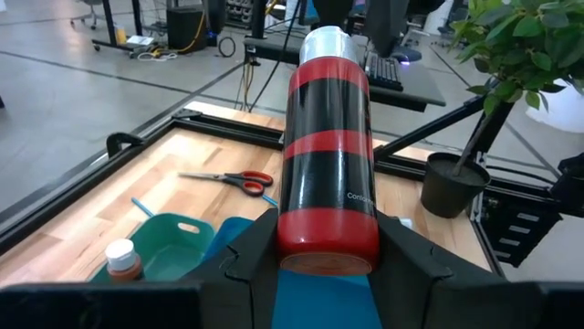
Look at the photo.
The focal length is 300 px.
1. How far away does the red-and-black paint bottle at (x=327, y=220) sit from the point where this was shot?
Estimated at 7.9cm.
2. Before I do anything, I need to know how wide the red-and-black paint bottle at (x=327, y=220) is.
The red-and-black paint bottle at (x=327, y=220): about 2.9cm.
